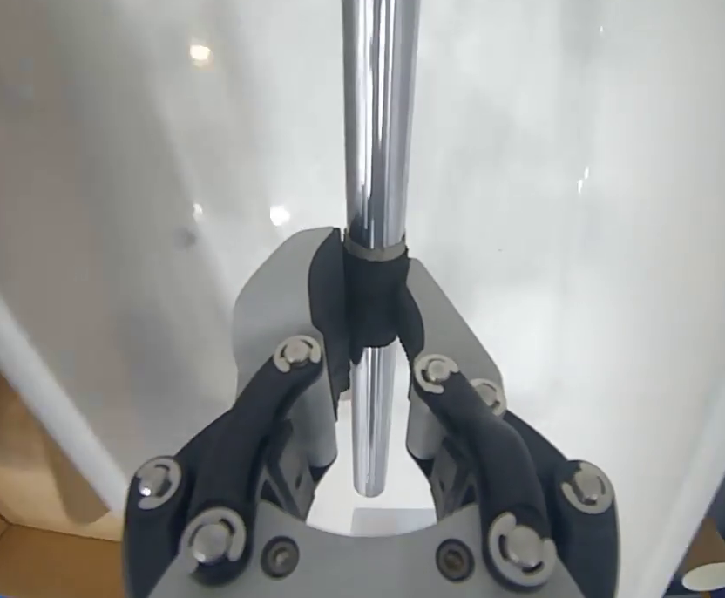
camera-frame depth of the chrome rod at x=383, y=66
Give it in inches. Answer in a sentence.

The z-distance from the camera to the chrome rod at x=383, y=66 is 3.4 in.

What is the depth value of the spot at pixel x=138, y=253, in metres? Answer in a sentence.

The range from the camera to the spot at pixel x=138, y=253 is 0.172 m.

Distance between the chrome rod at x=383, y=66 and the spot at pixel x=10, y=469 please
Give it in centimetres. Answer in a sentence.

In the real scene, the chrome rod at x=383, y=66 and the spot at pixel x=10, y=469 are separated by 25.7 cm, point to point.

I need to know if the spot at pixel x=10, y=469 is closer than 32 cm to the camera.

Yes.

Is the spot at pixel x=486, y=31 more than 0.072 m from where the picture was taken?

Yes.

